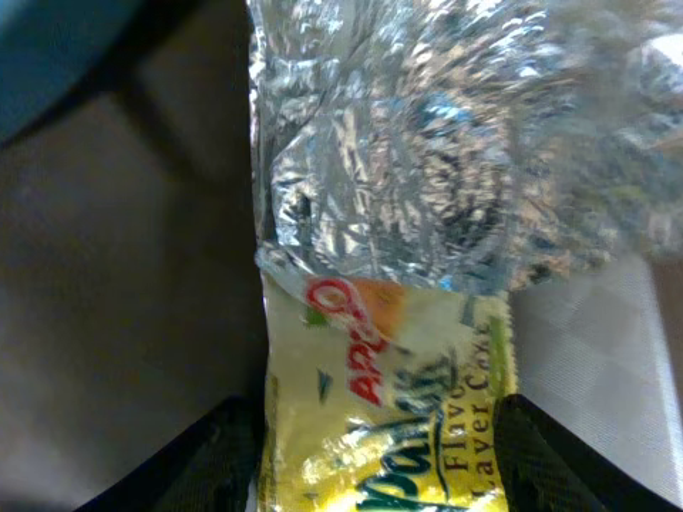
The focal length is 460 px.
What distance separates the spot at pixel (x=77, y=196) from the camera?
about 95 millimetres
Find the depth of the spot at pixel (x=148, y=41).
about 93 millimetres
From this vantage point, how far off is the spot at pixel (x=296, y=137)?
about 82 millimetres
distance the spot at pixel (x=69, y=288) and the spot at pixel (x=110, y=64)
about 45 millimetres
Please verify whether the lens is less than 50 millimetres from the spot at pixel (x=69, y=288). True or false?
false
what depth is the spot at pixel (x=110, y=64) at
about 93 millimetres
